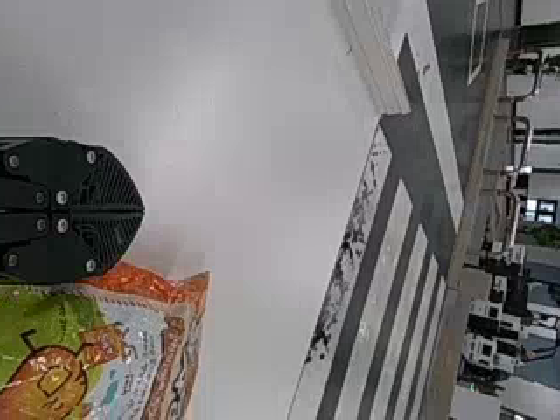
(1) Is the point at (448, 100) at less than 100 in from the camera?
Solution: No
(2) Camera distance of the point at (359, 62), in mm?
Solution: 481 mm
